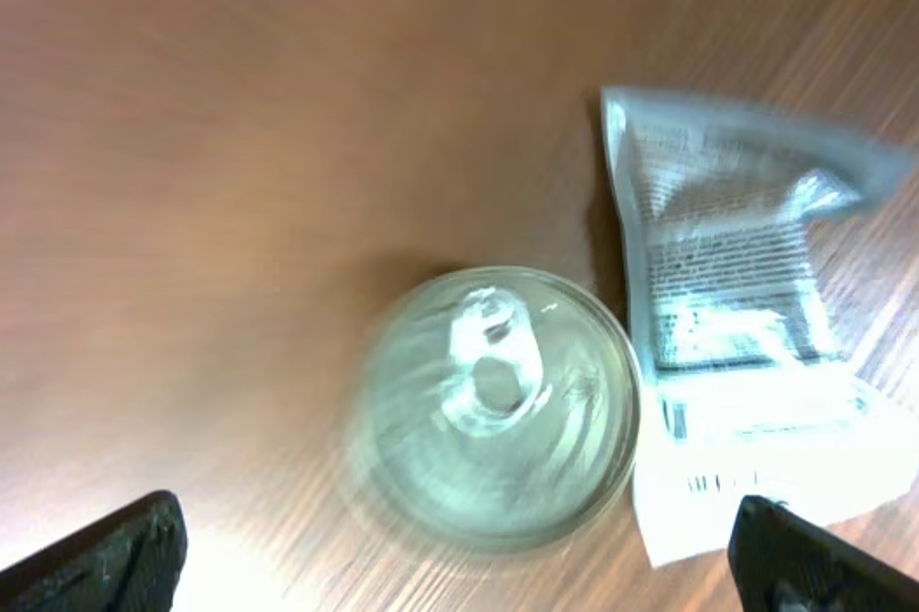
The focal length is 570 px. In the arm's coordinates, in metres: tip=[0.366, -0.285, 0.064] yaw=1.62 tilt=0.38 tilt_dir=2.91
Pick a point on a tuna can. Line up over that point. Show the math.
Tuna can: at (500, 401)
Where the gripper would land: (430, 415)
Error right in the image: about 0.020 m
Error up in the image: about 0.005 m
Image right, in the arm's axes = (cos(yaw), sin(yaw)) = (cos(1.62), sin(1.62)) = (-0.049, 0.999)
Image up, in the arm's axes = (-sin(yaw), cos(yaw)) = (-0.999, -0.049)
Move = error right * image right + error up * image up = 0.020 * (-0.049, 0.999) + 0.005 * (-0.999, -0.049) = (-0.006, 0.020) m
Goal = tip + move = (0.366, -0.285) + (-0.006, 0.020) = (0.360, -0.265) m
Distance to move = sqrt((-0.006)^2 + 0.020^2) = 0.021 m
Lined up already (within 0.02 m)? 0.021 >= 0.02, so no
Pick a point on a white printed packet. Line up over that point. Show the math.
White printed packet: at (764, 418)
Where the gripper would land: (430, 415)
Error right in the image: about 0.098 m
Error up in the image: about 0.000 m
Image right, in the arm's axes = (cos(yaw), sin(yaw)) = (cos(1.62), sin(1.62)) = (-0.049, 0.999)
Image up, in the arm's axes = (-sin(yaw), cos(yaw)) = (-0.999, -0.049)
Move = error right * image right + error up * image up = 0.098 * (-0.049, 0.999) + 0.000 * (-0.999, -0.049) = (-0.005, 0.098) m
Goal = tip + move = (0.366, -0.285) + (-0.005, 0.098) = (0.361, -0.187) m
Distance to move = sqrt((-0.005)^2 + 0.098^2) = 0.098 m
Lined up already (within 0.02 m)? 0.098 >= 0.02, so no
